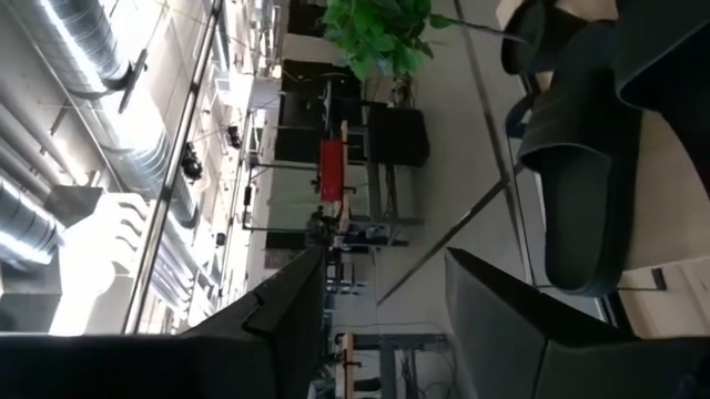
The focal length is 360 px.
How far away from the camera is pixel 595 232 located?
33.3 centimetres

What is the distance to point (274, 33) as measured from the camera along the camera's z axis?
15.878 feet

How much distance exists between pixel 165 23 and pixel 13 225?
2.929m

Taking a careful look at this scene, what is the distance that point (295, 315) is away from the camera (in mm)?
70

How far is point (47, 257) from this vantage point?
6.556 feet

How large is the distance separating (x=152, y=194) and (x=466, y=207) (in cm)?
304.8

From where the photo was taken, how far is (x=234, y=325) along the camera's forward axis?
0.060 metres

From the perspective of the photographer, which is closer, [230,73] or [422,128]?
[422,128]

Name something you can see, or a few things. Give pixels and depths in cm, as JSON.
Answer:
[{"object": "black slide", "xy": [577, 166], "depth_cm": 36.4}]

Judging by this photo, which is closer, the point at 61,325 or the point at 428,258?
the point at 61,325

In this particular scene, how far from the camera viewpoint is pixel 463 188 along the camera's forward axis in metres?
3.011

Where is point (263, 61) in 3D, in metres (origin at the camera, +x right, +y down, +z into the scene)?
(-1.266, -1.901, 4.811)

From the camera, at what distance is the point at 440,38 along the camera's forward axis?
3.683 meters

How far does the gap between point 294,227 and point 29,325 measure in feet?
8.904

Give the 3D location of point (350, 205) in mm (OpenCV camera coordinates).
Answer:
(-82, 29, 3828)

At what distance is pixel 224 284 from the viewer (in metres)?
4.412

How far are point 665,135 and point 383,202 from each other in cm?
374.1

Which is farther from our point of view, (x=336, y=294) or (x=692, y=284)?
(x=336, y=294)
